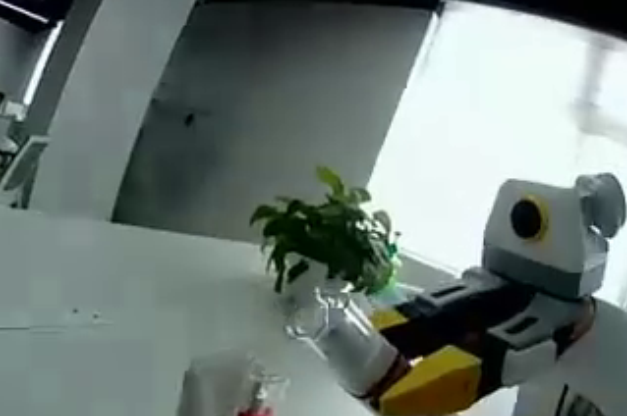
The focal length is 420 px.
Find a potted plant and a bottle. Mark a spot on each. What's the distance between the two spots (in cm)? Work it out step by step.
Potted plant: at (333, 234), depth ≈ 102.6 cm
Bottle: at (329, 322), depth ≈ 15.8 cm
Difference across the image ≈ 6.5 cm
Depth difference = 102.6 − 15.8 = 86.8 cm
Total distance = √(difference across the image² + depth difference²) = √(6.5² + 86.8²) = 87.0 cm
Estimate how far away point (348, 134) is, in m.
2.81
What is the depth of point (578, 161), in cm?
221.6
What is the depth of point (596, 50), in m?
2.18
